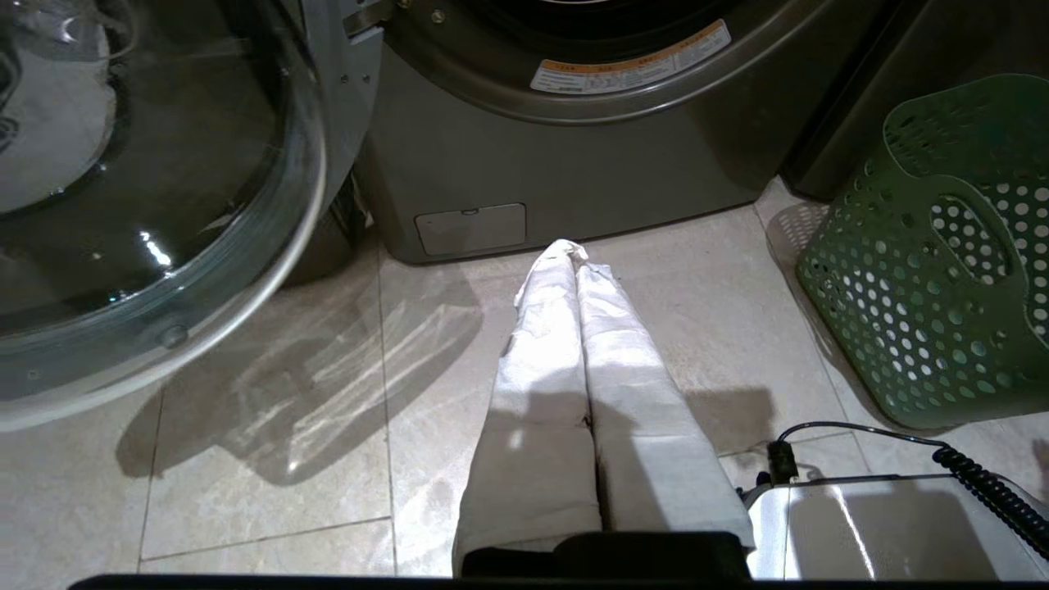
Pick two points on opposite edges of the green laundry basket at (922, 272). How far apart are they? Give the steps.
True span ≈ 43.3 cm
Edges: (922, 97), (922, 428)
Span in pixels = 428 − 97 = 331 px
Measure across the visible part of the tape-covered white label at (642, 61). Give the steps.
True span ≈ 24.3 cm
Edges: (531, 87), (730, 41)
Span in pixels = √((730 − 531)² + (87 − 41)²) = 204 px
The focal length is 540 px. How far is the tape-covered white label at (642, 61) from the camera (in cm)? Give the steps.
Depth = focal length × true span / span in pixels = 540 × 24.3 / 204 = 64.3 cm
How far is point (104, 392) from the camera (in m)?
0.350
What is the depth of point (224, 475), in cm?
75.3
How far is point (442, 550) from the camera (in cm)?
70.5
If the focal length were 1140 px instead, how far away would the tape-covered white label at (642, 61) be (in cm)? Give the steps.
Depth = focal length × true span / span in pixels = 1140 × 24.3 / 204 = 135.8 cm
